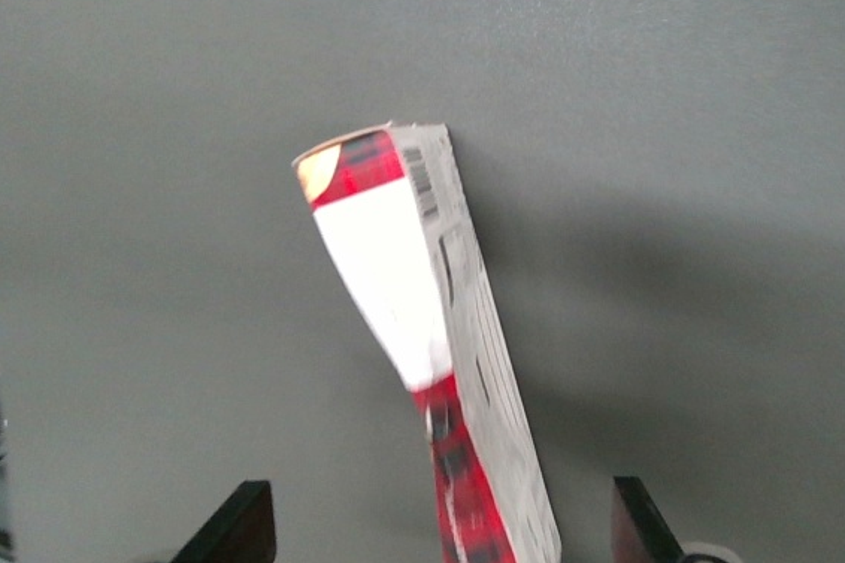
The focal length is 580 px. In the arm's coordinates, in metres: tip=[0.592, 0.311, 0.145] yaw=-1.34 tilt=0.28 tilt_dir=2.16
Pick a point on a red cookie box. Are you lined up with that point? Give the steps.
Red cookie box: pixel (485, 378)
Spot straight below the gripper: (528, 324)
Gap right in the picture ≈ -0.014 m
Gap up in the picture ≈ -0.017 m
Picture right, in the arm's axes = (cos(yaw), sin(yaw)) = (cos(-1.34), sin(-1.34)) = (0.229, -0.973)
Picture up, in the arm's axes = (-sin(yaw), cos(yaw)) = (0.973, 0.229)
Move = gap right * picture right + gap up * picture up = -0.014 * (0.229, -0.973) + (-0.017) * (0.973, 0.229) = (-0.020, 0.010) m
Target = tip + move = (0.592, 0.311) + (-0.020, 0.010) = (0.572, 0.321) m
Length of the move = sqrt((-0.020)^2 + 0.010^2) = 0.022 m
Lined up (within 0.02 m)? 0.022 >= 0.02, so no
